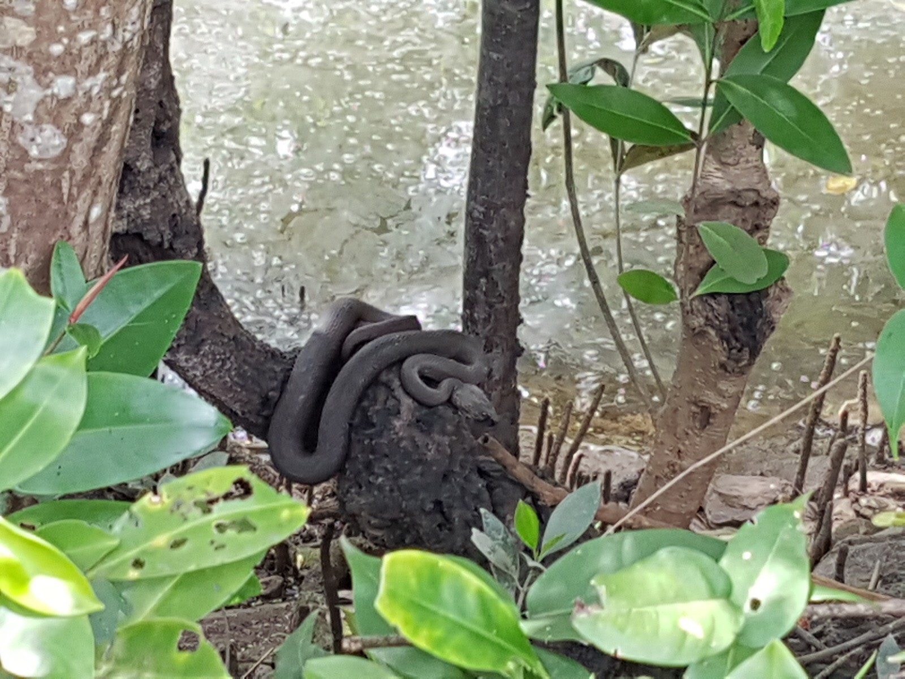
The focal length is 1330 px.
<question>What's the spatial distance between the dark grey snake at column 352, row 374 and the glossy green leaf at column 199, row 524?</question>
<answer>I get 40.8 cm.</answer>
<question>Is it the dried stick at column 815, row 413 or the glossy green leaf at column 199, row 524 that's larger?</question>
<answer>The dried stick, I'd say.</answer>
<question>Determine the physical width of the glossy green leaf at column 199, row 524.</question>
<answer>Looks like 5.7 cm.</answer>
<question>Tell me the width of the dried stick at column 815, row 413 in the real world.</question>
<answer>1.1 cm or so.</answer>
